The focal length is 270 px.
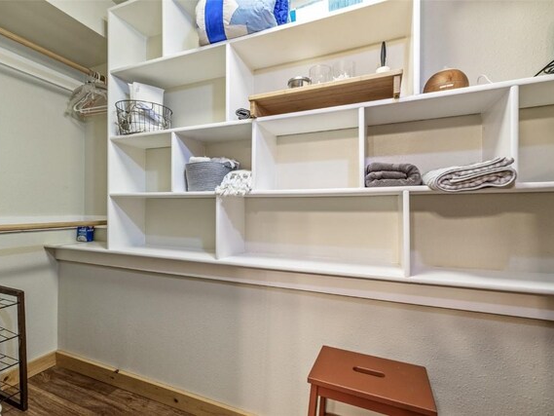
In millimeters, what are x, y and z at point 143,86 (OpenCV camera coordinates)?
(-744, -676, 1467)

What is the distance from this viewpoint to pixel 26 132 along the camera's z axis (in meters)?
1.61

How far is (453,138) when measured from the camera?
1.15m

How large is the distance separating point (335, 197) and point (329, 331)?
596 millimetres

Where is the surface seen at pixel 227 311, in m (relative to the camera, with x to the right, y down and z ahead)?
(-0.25, 0.51, 1.33)

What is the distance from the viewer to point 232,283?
132cm

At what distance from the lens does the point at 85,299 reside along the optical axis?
1.68 metres

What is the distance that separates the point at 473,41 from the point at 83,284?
95.6 inches

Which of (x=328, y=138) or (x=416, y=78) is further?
(x=328, y=138)

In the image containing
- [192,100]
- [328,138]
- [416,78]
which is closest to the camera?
[416,78]

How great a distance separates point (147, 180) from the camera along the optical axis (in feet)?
5.72

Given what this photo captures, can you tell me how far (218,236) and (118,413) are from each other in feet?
3.57

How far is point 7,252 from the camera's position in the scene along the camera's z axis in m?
1.51

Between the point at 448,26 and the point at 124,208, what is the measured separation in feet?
6.11

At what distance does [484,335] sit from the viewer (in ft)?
3.21

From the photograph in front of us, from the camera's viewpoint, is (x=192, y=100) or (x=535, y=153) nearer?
(x=535, y=153)

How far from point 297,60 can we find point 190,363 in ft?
5.53

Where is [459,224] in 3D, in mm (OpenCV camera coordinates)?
(738, 68, 1127)

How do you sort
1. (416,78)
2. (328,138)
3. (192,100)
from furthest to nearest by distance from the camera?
(192,100), (328,138), (416,78)

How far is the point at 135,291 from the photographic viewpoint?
153cm

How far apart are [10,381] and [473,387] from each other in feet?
7.66

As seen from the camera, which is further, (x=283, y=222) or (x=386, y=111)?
(x=283, y=222)

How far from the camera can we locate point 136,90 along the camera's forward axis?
1.45 meters
